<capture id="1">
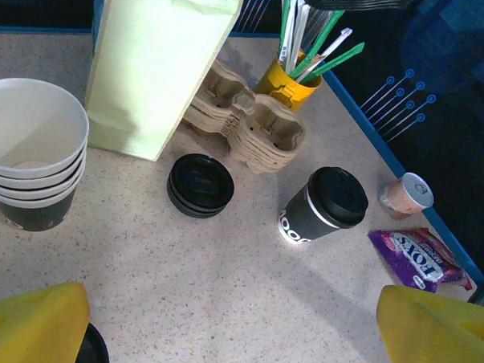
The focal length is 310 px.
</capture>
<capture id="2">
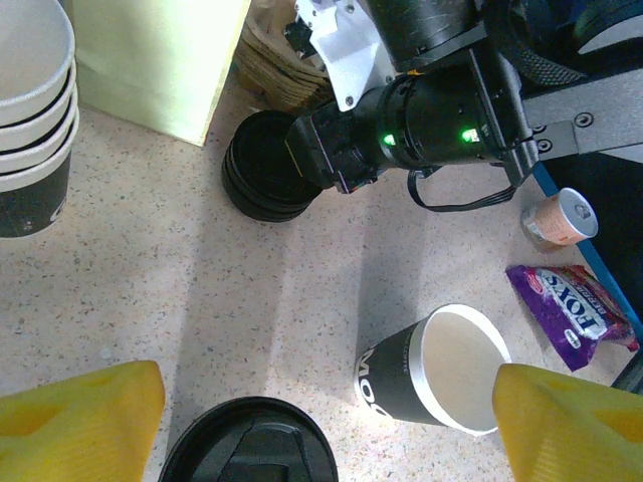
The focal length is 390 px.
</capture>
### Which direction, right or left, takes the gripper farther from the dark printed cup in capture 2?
Left

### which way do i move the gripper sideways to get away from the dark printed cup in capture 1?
Left

